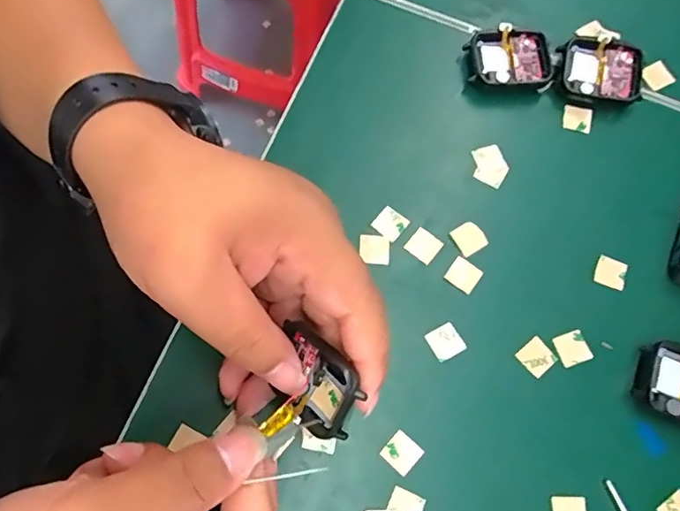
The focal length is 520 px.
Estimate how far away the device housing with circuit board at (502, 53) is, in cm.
29.9
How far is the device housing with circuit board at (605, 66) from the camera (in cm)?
29.8
